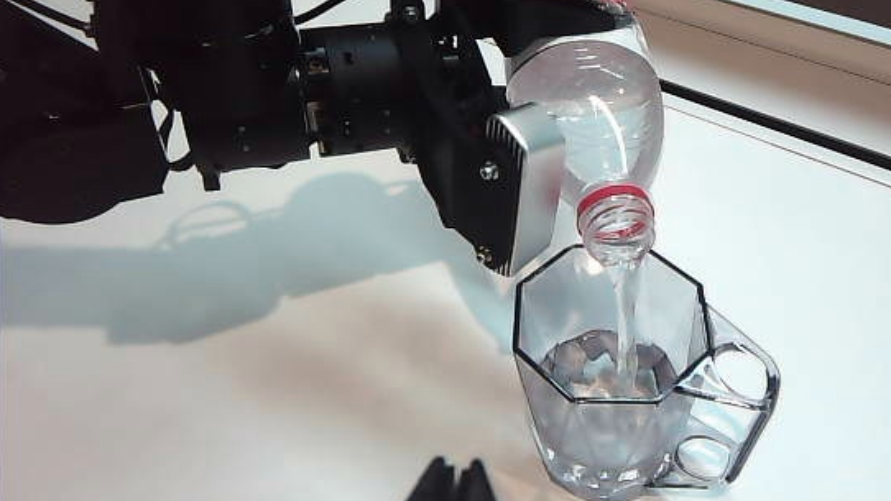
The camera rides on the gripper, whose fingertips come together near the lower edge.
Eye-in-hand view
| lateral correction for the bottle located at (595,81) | Right |
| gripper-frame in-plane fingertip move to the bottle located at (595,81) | 3.1 cm right, 3.8 cm down |
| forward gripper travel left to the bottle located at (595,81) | 22.9 cm |
